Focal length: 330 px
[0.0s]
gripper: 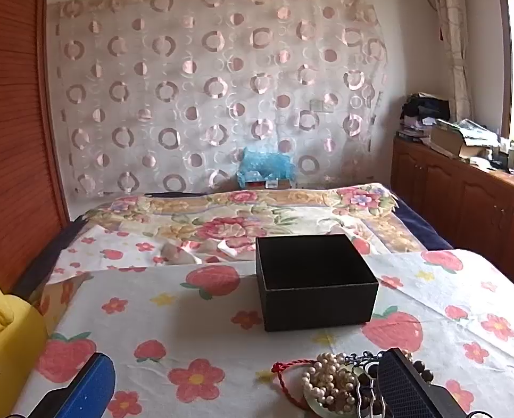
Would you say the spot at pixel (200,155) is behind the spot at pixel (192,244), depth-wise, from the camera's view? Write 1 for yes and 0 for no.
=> 1
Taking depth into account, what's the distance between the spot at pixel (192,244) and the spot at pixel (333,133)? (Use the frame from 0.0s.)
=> about 145 cm
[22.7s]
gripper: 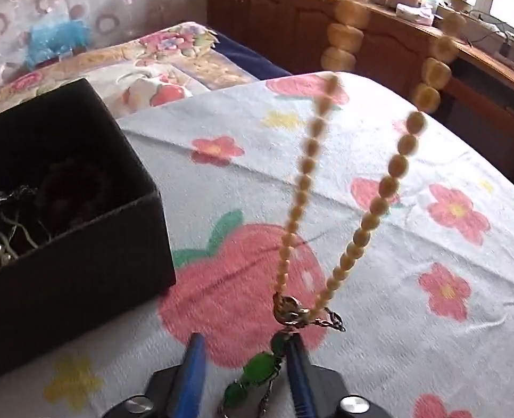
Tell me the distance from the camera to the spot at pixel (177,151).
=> about 21 cm
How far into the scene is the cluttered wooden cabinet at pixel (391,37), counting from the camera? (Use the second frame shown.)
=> about 107 cm
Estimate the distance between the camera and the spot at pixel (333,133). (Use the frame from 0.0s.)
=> about 217 cm
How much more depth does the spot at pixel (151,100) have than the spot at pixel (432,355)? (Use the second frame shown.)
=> about 51 cm
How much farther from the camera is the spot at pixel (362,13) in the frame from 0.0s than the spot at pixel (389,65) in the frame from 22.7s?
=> 76 cm
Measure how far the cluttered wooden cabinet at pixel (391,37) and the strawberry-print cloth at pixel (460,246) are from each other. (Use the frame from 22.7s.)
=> about 120 cm
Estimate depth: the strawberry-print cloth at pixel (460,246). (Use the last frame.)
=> about 18 cm
